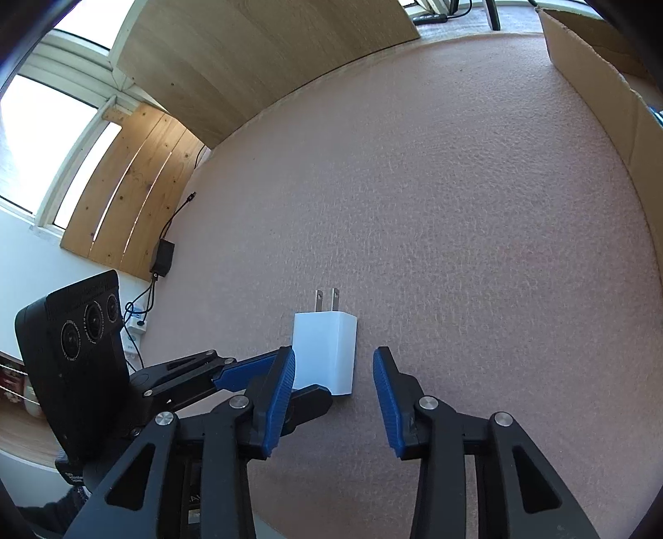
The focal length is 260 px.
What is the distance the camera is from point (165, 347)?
340 mm

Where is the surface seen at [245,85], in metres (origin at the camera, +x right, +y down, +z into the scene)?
(-0.165, -0.385, 0.353)

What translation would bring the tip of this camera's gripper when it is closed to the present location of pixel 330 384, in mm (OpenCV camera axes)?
(-2, 15, 0)

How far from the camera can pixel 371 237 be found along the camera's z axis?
0.547 ft

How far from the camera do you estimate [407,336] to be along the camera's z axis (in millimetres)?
134

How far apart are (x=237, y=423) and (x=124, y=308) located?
0.590 m

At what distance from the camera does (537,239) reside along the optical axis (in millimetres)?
101

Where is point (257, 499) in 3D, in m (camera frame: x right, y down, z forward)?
(-0.064, 0.180, 0.155)

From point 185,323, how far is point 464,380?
1.104 ft

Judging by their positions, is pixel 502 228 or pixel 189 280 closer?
pixel 502 228

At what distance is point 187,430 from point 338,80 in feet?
1.338

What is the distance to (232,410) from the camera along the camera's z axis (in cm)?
7.1

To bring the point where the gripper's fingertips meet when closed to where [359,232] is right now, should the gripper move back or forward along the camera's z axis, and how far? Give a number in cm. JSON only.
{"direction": "forward", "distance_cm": 4.4}

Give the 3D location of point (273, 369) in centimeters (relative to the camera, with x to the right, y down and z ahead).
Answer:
(-2.4, 3.3, 9.7)

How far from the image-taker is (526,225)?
10.6 centimetres

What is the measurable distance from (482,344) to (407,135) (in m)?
0.164

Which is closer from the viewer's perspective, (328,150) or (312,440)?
(312,440)

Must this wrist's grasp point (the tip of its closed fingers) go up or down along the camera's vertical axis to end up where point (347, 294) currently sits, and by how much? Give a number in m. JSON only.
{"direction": "up", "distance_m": 0.032}

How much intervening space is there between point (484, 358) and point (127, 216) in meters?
0.699

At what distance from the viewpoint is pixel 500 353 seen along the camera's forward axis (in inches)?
3.97

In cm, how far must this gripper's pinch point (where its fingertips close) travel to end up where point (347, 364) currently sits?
1.3

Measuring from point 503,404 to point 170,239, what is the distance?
619 mm

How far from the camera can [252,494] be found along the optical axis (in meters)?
0.160

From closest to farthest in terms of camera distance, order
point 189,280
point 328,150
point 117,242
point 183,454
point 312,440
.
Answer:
point 183,454 → point 312,440 → point 328,150 → point 189,280 → point 117,242

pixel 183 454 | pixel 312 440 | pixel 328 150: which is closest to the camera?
pixel 183 454

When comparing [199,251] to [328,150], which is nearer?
[328,150]

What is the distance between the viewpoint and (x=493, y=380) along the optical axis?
3.90 inches
